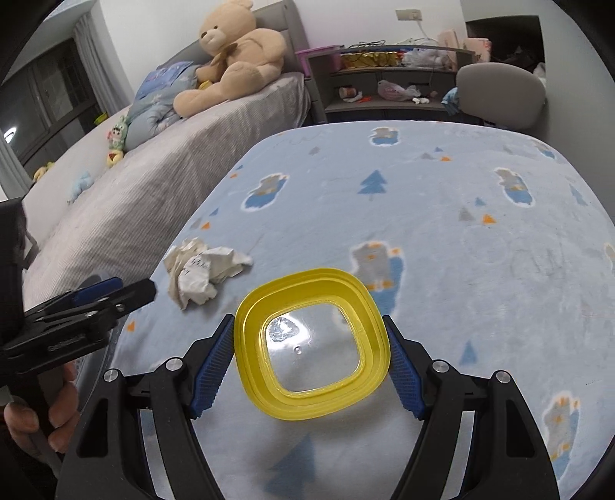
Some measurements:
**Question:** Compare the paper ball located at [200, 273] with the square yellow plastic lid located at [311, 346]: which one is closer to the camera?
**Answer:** The square yellow plastic lid

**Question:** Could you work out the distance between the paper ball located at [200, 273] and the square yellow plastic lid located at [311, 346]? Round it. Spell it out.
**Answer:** Twelve centimetres

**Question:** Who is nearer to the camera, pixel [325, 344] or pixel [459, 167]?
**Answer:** Pixel [325, 344]

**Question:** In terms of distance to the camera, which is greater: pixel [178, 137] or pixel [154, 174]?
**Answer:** Pixel [178, 137]

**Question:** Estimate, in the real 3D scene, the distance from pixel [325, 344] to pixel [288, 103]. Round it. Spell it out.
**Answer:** One hundred twenty-four centimetres

